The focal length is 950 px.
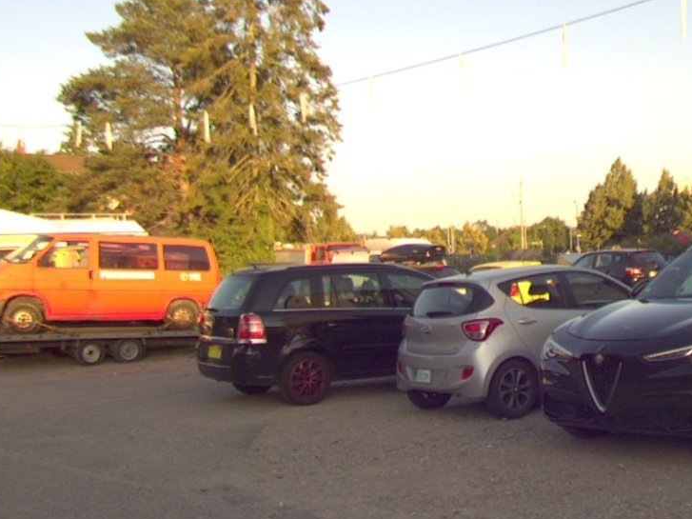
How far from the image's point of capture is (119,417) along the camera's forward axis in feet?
37.1

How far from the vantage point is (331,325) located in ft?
37.2

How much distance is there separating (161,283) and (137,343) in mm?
1222

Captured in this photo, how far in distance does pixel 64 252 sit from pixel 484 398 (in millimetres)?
12141

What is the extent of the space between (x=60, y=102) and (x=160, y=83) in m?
5.05

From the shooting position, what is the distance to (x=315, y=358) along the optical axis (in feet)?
37.1

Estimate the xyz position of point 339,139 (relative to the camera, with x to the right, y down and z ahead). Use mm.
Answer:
(-187, -5258, 43632)

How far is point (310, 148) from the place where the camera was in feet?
145

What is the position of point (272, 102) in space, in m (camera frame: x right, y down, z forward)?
(-3.01, -6.60, 42.33)

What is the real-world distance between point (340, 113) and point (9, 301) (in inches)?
1064

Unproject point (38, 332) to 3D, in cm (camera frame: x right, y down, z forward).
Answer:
(-562, 134, 1896)

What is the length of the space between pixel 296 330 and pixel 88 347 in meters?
8.69

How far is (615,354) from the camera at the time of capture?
6.47 metres

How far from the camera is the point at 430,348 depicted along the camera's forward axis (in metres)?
9.76

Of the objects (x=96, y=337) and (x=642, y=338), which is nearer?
(x=642, y=338)

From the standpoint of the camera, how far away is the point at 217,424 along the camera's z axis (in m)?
10.4

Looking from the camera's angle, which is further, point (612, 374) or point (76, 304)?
point (76, 304)

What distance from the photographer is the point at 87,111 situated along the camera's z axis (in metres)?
56.1

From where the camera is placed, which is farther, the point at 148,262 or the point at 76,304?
the point at 148,262

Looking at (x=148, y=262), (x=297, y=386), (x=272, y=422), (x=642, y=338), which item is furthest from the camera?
(x=148, y=262)

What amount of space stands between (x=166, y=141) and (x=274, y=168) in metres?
9.76

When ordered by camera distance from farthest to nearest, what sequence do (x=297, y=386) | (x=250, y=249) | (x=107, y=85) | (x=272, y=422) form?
(x=107, y=85) → (x=250, y=249) → (x=297, y=386) → (x=272, y=422)

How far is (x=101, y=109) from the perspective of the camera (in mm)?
53975
